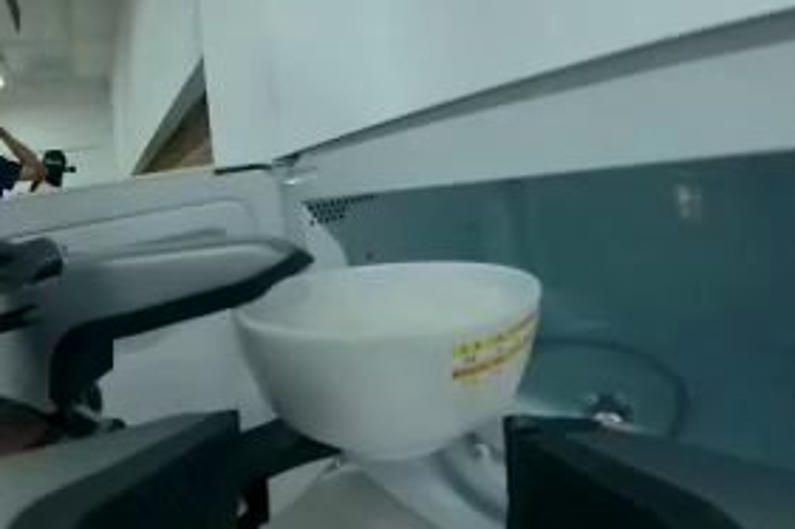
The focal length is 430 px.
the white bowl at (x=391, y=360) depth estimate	94 mm.
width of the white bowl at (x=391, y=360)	75 mm.
